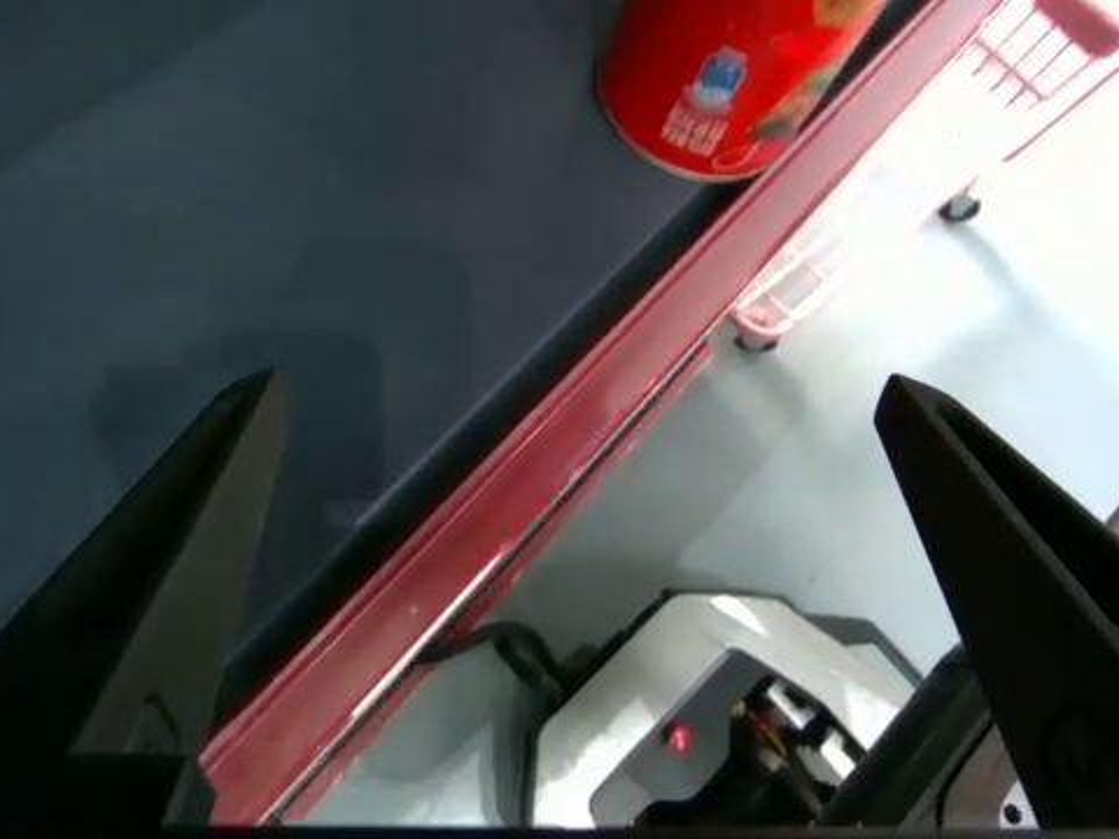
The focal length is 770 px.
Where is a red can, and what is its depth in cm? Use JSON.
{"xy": [714, 66], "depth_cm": 19.8}
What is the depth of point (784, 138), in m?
0.224
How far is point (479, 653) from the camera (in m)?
1.053
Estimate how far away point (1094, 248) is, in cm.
146.7
